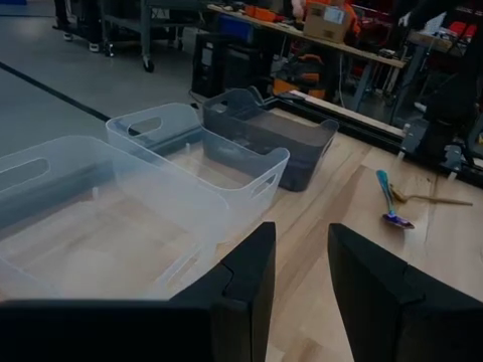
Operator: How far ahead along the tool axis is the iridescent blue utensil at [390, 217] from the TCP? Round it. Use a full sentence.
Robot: The forward distance from the fingertips along the tool axis to the iridescent blue utensil at [390, 217] is 32 centimeters.
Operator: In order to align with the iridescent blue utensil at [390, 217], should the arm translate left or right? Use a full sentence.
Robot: In this image, the iridescent blue utensil at [390, 217] sits on the gripper's right.
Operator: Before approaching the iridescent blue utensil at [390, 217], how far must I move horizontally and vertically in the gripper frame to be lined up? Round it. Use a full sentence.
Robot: The alignment correction needed for the iridescent blue utensil at [390, 217] in the end effector's frame is 15 centimeters right and 15 centimeters down.
